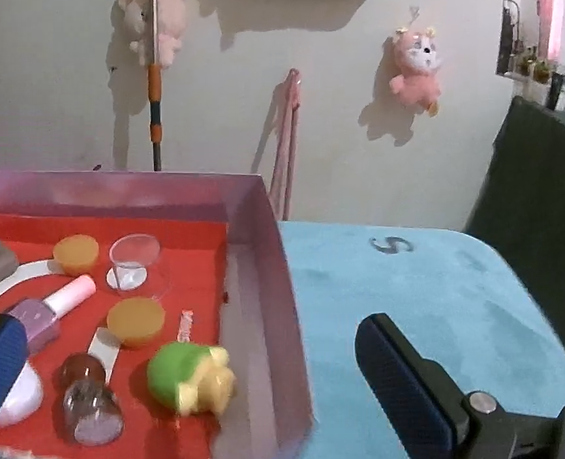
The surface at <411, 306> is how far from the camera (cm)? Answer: 30.9
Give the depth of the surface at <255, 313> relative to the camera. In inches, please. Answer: 11.0
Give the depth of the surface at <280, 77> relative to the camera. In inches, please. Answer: 43.3
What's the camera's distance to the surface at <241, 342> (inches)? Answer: 10.1
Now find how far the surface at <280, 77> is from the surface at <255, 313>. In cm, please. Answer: 95.6
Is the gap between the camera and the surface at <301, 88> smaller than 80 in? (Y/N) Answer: Y
